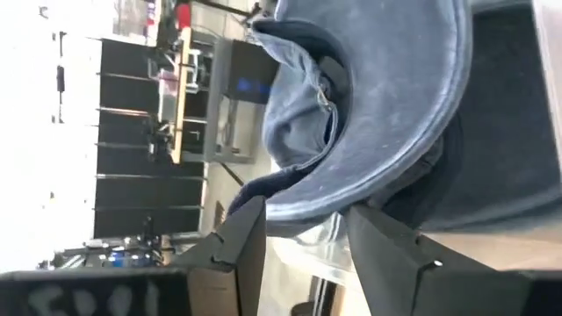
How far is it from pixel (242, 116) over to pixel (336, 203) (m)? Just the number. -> 2.714
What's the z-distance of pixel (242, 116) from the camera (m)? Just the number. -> 2.752
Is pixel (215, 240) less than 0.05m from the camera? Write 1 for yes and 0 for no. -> 0
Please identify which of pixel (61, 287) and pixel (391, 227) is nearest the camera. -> pixel (61, 287)
